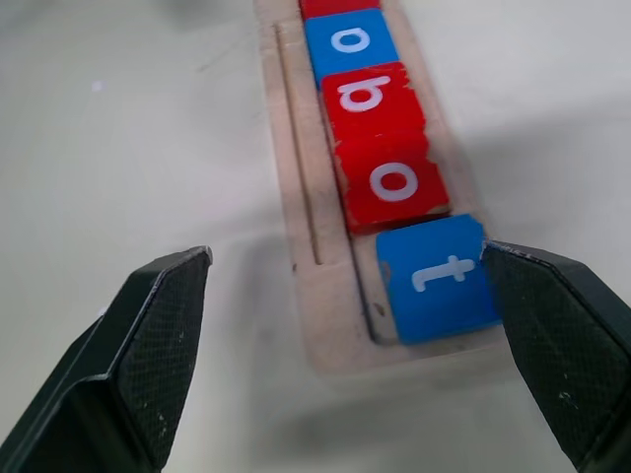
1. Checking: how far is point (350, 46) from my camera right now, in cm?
14.6cm.
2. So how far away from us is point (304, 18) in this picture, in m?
0.160m.
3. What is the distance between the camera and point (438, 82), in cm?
14.7cm.
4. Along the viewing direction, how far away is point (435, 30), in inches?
6.2in.
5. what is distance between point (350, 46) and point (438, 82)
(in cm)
3.6cm.
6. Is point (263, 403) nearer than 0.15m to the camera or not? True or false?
True.
